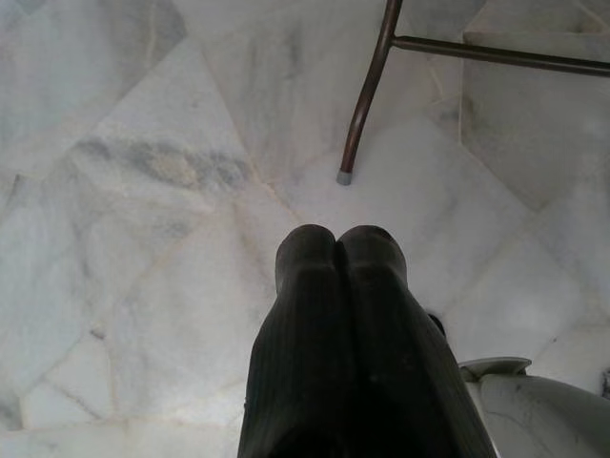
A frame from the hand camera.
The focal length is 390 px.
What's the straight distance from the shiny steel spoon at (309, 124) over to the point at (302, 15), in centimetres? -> Can't see any shiny steel spoon.
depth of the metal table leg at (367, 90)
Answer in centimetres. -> 59.3 cm.
